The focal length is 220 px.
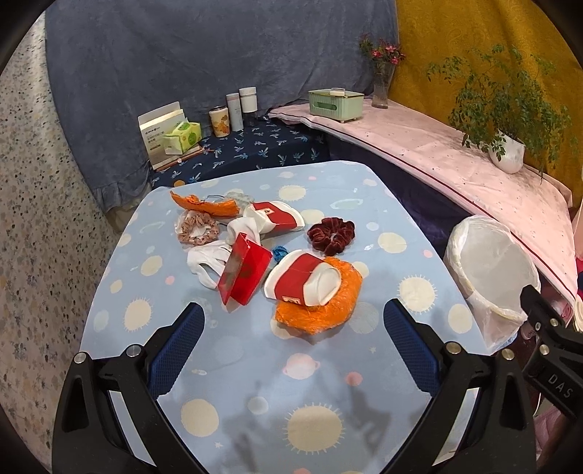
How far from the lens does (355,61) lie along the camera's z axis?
957 millimetres

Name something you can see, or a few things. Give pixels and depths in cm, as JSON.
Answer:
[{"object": "blue table", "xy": [254, 364], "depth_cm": 24.3}, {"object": "dark red scrunchie", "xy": [331, 233], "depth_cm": 38.2}, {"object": "orange wrapper", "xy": [321, 310], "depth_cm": 27.6}, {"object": "crushed red-and-white paper cup", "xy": [304, 279], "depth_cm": 26.8}, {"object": "orange peel strip", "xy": [207, 204], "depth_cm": 37.3}, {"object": "pink scrunchie", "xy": [196, 227], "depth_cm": 40.6}]

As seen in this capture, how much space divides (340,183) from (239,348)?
416 millimetres

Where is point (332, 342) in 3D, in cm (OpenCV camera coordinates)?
(5.0, 13.3, 26.0)

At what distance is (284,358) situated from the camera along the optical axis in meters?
0.25

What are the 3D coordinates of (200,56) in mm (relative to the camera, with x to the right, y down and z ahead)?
(-395, -770, 666)

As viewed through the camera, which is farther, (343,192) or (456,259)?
(343,192)

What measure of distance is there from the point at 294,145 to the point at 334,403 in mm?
833

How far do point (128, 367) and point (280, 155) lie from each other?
33.29 inches

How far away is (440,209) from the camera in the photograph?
24.59 inches

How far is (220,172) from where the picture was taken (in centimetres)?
70.1

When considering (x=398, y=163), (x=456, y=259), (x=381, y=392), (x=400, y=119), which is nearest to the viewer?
(x=381, y=392)

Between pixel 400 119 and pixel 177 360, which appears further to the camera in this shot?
pixel 400 119

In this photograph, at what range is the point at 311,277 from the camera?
0.852ft

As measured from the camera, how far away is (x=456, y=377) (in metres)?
0.05

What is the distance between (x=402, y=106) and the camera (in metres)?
1.06

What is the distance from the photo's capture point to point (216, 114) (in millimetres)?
847

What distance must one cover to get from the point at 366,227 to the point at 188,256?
1.045 ft
